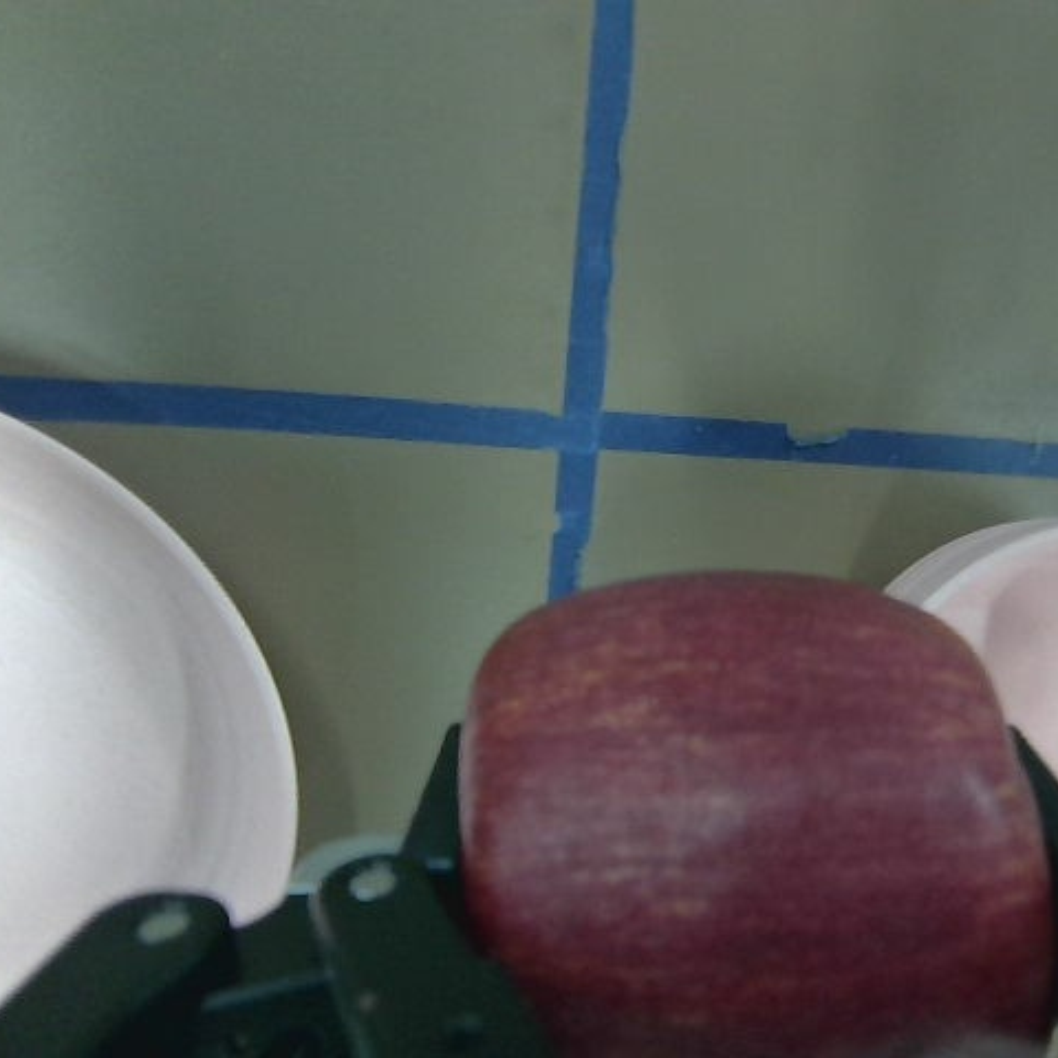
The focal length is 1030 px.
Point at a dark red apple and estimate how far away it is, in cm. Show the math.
Position in the image: (752, 814)
Edge pixels: (463, 815), (1037, 815)
Apparent size = 1037 - 463 = 574 px
True size: about 6.6 cm
Depth = focal length * true size / apparent size = 1030 * 6.6 / 574 = 11.8 cm
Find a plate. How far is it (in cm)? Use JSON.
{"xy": [115, 754], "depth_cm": 25.6}
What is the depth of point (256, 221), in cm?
23.7
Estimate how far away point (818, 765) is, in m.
0.114
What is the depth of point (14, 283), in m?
0.231
